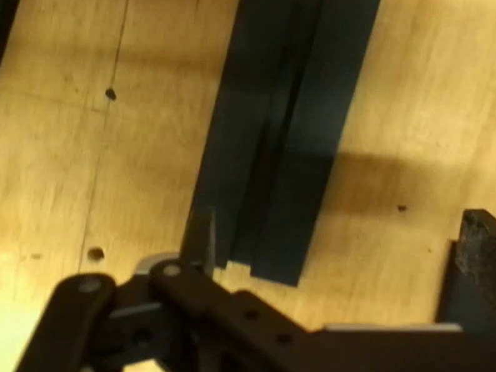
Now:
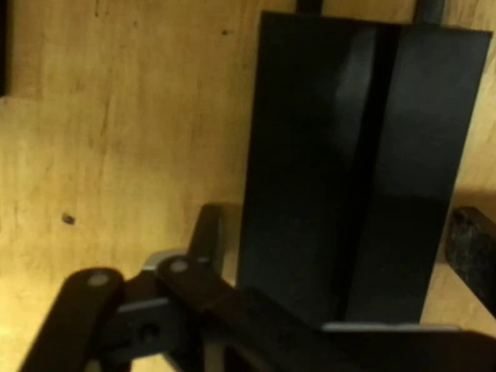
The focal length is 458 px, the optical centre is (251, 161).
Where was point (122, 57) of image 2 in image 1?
[369, 262]
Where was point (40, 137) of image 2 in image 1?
[312, 304]
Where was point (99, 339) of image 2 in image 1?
on the gripper
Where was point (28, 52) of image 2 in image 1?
[316, 256]
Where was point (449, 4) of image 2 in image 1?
out of view
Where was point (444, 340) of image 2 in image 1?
on the gripper
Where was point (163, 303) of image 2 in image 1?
on the gripper
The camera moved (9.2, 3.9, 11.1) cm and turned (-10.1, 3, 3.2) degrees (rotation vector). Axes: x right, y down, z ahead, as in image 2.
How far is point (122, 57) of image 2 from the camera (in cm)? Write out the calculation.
Same point in image 1: (369, 262)
Lens distortion: small
With the camera's turn undone = (369, 262) rotated by (10.1, -3, -3.2) degrees = (345, 173)
Disparity in x = 345 - 122 = 223 px
Pixels from centre = 345 - 251 = 94 px
Depth = (focal length * move right - pixels from centre * move ahead) / disparity = (458 * 9.2 - 94 * 11.1) / 223 = (4213.6 - 1043.4) / 223 = 3170.2 / 223 = 14.2 cm
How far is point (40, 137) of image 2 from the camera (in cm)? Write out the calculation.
Same point in image 1: (312, 304)
Lens distortion: small
With the camera's turn undone = (312, 304) rotated by (10.1, -3, -3.2) degrees = (291, 216)
Disparity in x = 291 - 40 = 251 px
Pixels from centre = 291 - 251 = 40 px
Depth = (focal length * move right - pixels from centre * move ahead) / disparity = (458 * 9.2 - 40 * 11.1) / 251 = (4213.6 - 444) / 251 = 3769.6 / 251 = 15.0 cm
